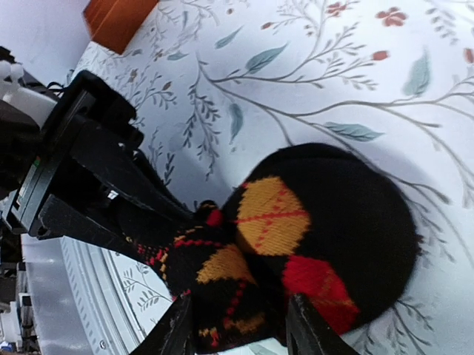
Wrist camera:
What would it take, sideways and vertically, for the arm to point at the smooth table cover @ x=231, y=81?
Options: 0.2 in left; 3.0 in down | 0.2 in left; 3.0 in up
0.2 in left; 3.0 in up
By how much should the gripper move forward to bring its tips level with the smooth table cover?
Options: 2.4 in | 7.9 in | 4.4 in | 1.3 in
4.4 in
